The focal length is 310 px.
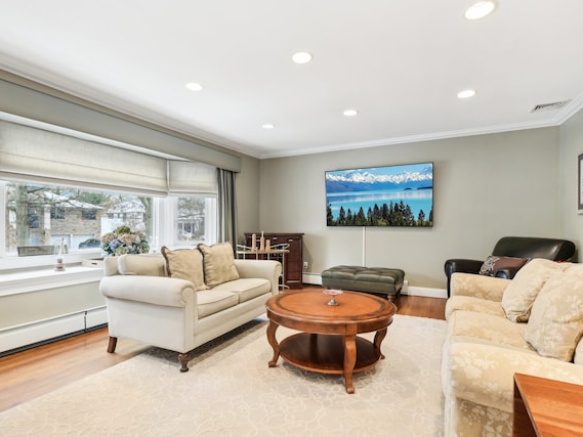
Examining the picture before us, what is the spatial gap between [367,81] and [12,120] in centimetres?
328

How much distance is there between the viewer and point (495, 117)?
3.96 m

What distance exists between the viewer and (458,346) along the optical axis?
1279 mm

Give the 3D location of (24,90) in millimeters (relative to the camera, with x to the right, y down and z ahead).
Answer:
(-2247, -1074, 2550)

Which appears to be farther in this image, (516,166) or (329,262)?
(329,262)

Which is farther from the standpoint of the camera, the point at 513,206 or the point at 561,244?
the point at 513,206

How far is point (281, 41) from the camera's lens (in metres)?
2.24

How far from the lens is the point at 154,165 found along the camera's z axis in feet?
13.9

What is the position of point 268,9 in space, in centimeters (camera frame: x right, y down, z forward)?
(-14, -127, 190)

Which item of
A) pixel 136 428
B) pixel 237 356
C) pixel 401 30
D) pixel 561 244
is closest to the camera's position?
pixel 136 428

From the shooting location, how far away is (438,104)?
353cm

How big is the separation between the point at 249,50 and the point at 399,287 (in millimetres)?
3575

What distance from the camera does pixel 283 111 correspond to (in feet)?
12.0

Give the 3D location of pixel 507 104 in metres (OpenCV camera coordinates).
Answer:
(2.38, -1.26, 3.56)

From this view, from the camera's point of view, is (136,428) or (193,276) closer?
(136,428)

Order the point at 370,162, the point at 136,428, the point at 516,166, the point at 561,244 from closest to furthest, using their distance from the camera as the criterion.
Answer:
the point at 136,428
the point at 561,244
the point at 516,166
the point at 370,162

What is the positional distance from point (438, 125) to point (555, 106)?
3.92ft

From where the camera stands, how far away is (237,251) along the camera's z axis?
17.0 ft

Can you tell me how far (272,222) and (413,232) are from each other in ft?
8.17

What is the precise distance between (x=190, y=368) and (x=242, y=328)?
1017 mm

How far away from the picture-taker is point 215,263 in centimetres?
337

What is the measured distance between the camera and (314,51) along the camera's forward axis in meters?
2.39

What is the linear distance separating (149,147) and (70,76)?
1.14 m
